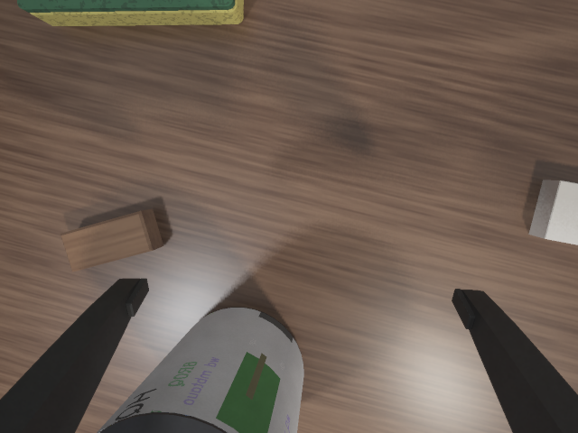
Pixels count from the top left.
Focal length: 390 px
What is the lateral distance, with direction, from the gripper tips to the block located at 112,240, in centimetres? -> 10.3 cm left
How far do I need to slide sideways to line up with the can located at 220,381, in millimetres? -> 28 mm left
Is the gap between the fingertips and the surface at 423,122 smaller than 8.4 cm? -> no
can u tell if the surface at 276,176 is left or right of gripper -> left
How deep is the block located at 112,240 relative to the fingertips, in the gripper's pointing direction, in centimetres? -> 7.0 cm
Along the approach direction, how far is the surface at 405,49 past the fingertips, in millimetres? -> 115 mm
